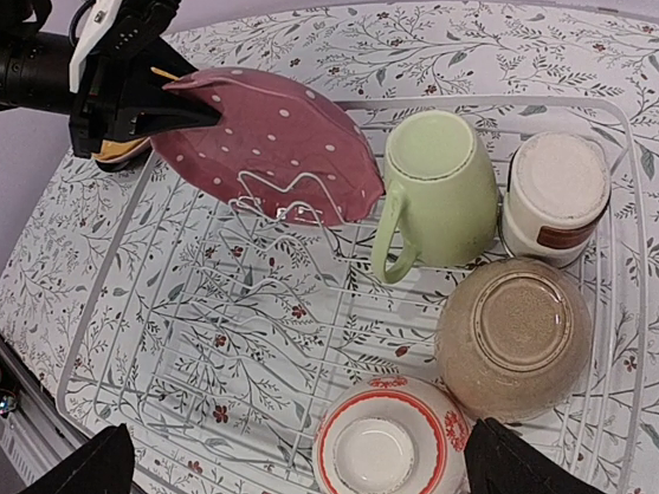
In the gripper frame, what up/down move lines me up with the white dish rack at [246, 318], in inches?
Move the gripper 5.6 inches down.

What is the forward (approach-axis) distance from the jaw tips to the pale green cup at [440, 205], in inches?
I'd say 6.1 inches.

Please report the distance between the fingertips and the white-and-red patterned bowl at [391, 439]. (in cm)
Close to 13.8 centimeters.

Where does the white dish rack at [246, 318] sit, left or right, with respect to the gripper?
Looks like left.

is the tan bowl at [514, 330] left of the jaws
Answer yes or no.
no

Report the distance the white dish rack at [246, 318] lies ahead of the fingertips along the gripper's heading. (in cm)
25.5 centimeters forward.

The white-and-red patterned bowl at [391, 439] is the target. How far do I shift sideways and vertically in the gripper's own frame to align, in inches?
You'd move 2.1 inches right and 4.0 inches down.

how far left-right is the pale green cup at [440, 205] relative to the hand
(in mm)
87 millimeters right, roughly.

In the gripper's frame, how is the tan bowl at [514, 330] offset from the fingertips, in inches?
Move the gripper 4.9 inches right, 1.7 inches down and 3.9 inches forward.

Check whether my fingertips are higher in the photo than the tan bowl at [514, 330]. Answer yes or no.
No.

